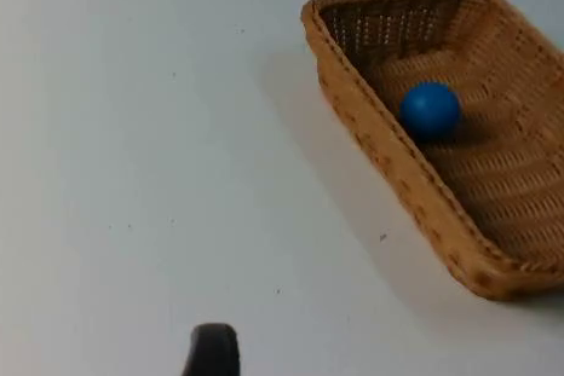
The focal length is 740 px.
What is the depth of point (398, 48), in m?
0.66
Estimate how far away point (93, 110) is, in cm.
58.6
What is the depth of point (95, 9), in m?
0.68
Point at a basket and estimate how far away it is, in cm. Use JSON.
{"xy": [482, 191], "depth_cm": 56.1}
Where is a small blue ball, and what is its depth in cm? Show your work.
Location: (431, 113)
Edge pixels: (400, 111), (460, 111)
Size in pixels = 460 - 400 = 60 px
Real size ≈ 4.4 cm
Distance from the camera = focal length × real size / size in pixels = 740 × 4.4 / 60 = 54.3 cm
